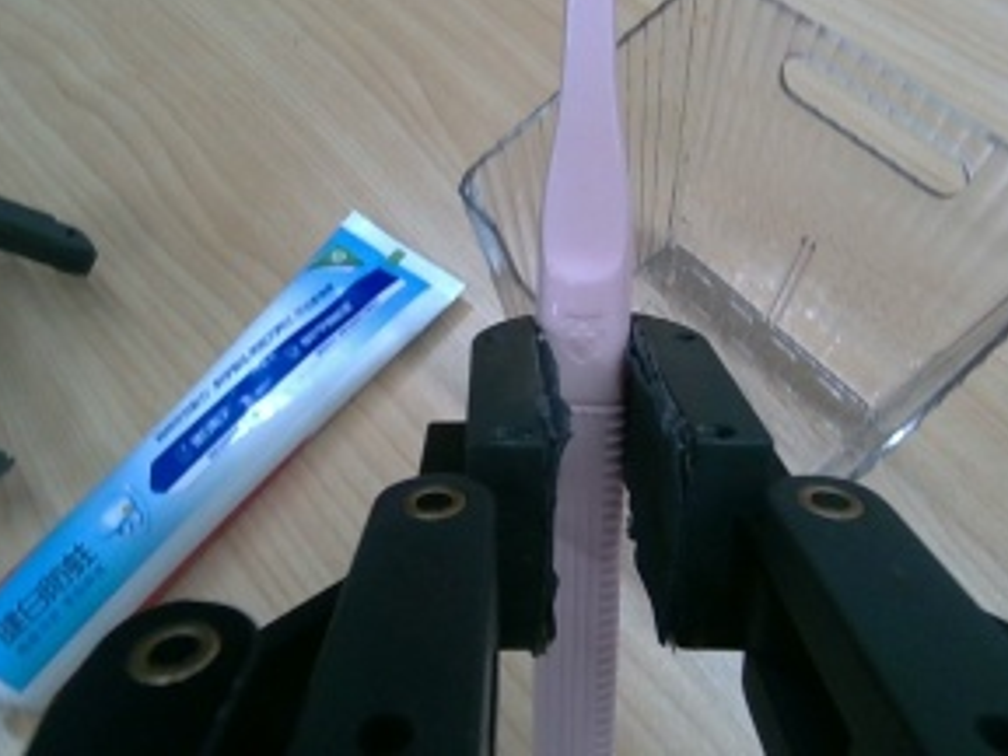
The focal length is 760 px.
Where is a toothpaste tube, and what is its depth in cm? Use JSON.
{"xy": [365, 295], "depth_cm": 27.8}
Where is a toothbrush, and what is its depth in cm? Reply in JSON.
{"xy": [586, 197], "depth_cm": 9.2}
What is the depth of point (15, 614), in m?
0.218
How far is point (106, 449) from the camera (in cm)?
28.0
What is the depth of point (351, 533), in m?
0.256
